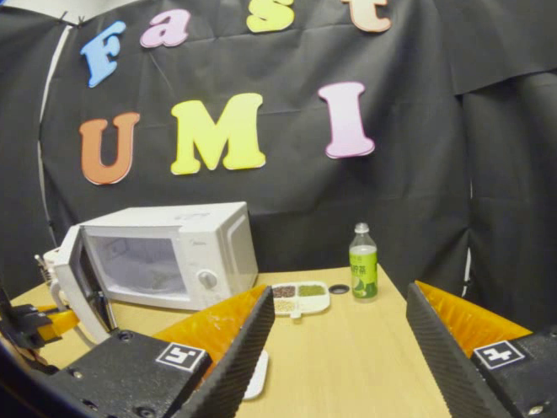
**Question:** What's the camera's distance to the point at [199, 361]? Report lengths in cm. Number only.
**Answer:** 7.4

**Question:** What's the camera's distance to the white microwave located at [213, 244]? Report lengths in cm. Number only.
**Answer:** 52.4

**Question:** Looking at this photo, is the point at [217, 237] or the point at [395, 33] farther from where the picture was taken?
**Answer:** point at [395, 33]

